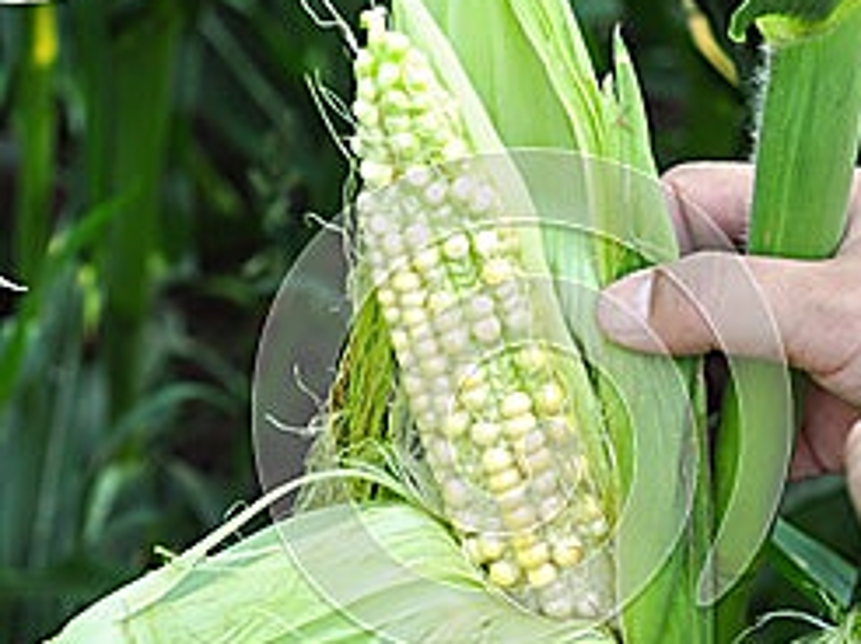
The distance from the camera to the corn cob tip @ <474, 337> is 0.846 meters.
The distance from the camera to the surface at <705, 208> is 0.936 meters.
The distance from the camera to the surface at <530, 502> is 0.857 meters.
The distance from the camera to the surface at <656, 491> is 0.857 meters.
